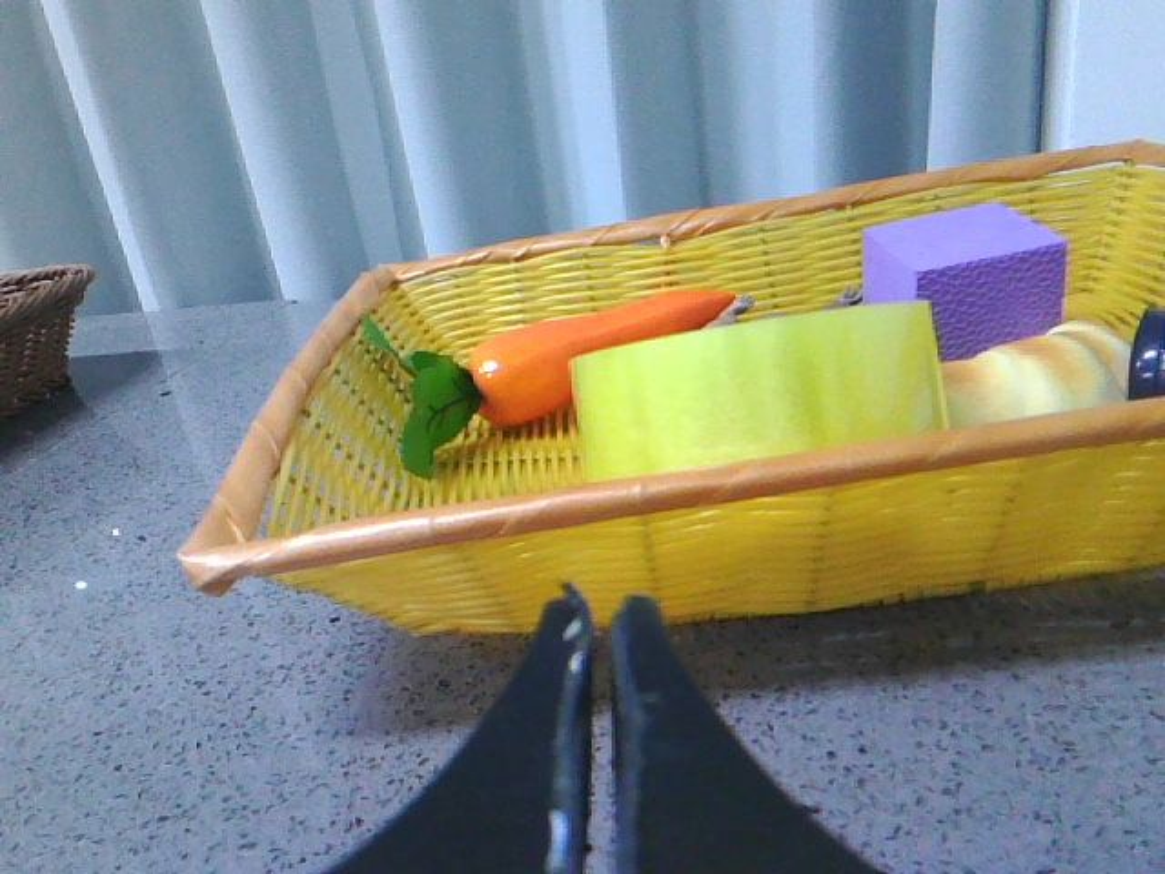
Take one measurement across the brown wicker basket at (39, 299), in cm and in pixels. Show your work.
Actual size ~ 8.6 cm
Opposite edges: (47, 266), (47, 396)
Apparent size = 396 - 266 = 130 px
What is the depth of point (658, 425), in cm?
23.1
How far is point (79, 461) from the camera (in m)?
0.461
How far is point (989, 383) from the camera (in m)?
0.295
